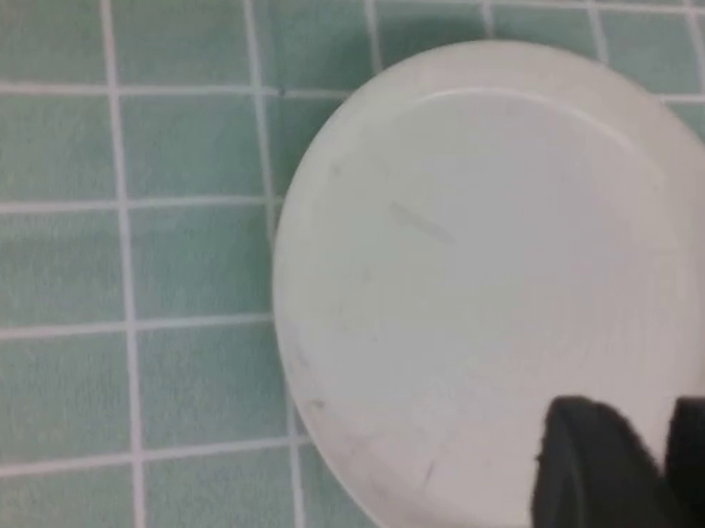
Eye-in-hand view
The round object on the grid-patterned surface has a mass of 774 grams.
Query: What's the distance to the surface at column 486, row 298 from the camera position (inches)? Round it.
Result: 12 in
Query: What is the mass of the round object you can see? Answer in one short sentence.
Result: The round object has a mass of 774 grams.
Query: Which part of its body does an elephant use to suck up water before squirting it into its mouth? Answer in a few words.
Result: Its trunk.
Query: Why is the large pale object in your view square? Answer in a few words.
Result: It isn't square; it's round.
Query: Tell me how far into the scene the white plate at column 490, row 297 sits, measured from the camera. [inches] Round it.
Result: 12 in
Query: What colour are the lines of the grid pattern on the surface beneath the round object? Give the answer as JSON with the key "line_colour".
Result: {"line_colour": "white"}
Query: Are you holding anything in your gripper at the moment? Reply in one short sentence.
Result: I don't appear to be holding anything, though my dark gripper is over the edge of a round object.
